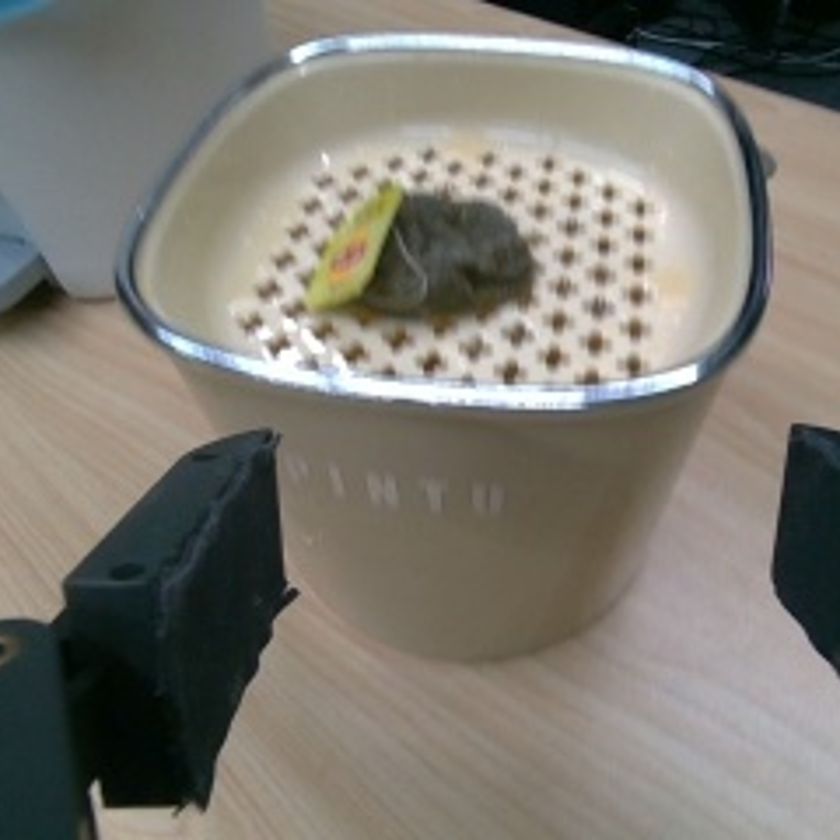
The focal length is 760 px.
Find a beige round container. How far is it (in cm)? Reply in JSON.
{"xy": [488, 428], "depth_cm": 14.5}
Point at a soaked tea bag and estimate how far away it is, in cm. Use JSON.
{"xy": [456, 253], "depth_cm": 18.4}
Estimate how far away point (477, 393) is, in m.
0.139
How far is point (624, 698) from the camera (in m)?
0.230
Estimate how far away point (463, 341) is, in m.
0.183
